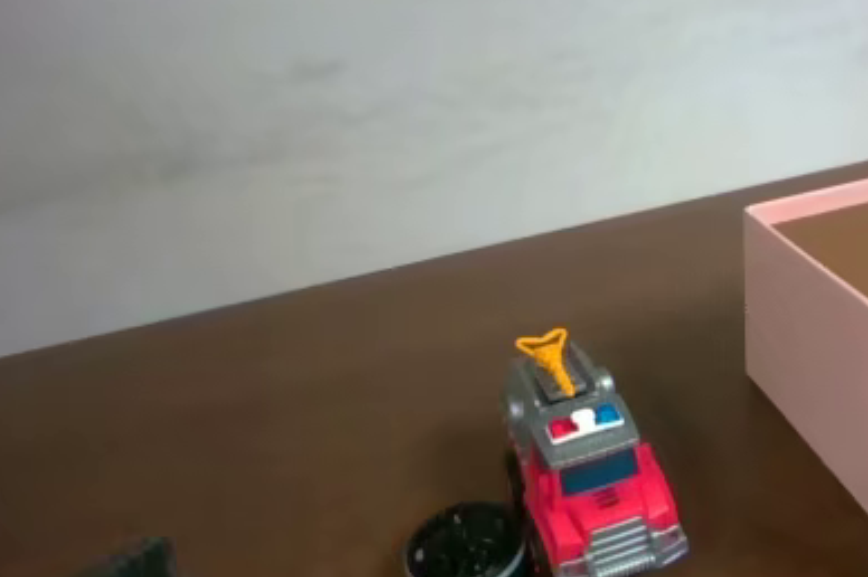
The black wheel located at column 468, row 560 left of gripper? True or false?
True
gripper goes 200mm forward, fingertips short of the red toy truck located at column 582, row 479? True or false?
False
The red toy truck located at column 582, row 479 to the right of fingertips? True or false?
True
